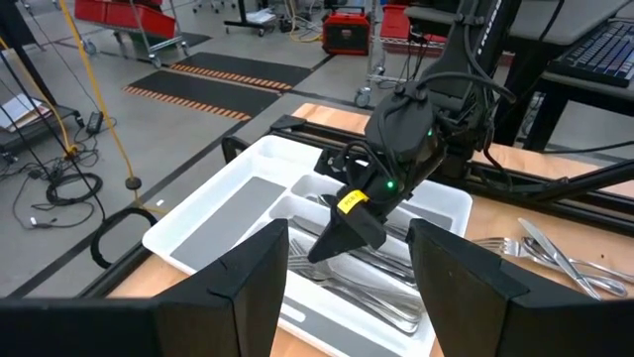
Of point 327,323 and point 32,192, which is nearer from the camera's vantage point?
point 327,323

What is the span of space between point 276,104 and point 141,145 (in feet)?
3.402

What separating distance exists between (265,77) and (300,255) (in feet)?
9.222

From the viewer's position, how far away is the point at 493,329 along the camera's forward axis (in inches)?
2.45

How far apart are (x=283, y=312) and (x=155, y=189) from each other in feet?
5.678

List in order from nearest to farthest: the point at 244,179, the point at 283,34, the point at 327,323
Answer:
the point at 327,323
the point at 244,179
the point at 283,34

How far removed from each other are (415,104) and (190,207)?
0.371 m

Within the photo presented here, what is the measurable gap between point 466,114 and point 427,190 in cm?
19.3

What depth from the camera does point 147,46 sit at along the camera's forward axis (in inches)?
124.82

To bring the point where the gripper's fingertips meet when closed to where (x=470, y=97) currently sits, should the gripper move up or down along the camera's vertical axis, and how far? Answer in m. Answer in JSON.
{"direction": "up", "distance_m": 0.109}

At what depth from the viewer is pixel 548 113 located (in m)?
1.268

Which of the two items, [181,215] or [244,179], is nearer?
[181,215]

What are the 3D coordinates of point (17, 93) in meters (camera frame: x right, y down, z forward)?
(-2.395, -0.696, 2.518)

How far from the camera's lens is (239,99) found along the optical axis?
2.683 meters

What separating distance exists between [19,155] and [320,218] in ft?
8.781

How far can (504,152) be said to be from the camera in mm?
638

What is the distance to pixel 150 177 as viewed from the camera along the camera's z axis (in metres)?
1.960

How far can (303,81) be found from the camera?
2.898m

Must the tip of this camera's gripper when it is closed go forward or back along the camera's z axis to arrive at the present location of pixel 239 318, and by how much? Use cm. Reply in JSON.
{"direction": "back", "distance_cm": 4.5}

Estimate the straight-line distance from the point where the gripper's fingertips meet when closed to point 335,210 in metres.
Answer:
0.257

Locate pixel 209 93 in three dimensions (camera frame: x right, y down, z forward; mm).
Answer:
(-956, -764, 2781)

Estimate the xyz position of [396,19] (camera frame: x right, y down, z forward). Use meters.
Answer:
(0.531, -1.114, 2.191)

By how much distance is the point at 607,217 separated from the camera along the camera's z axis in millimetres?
488

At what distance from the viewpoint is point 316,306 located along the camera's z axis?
403mm

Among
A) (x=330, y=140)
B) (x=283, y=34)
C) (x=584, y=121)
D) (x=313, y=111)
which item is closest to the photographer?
(x=330, y=140)

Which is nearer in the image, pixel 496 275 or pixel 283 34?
pixel 496 275

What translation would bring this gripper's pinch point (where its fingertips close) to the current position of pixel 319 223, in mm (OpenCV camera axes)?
(-10, 45, 384)
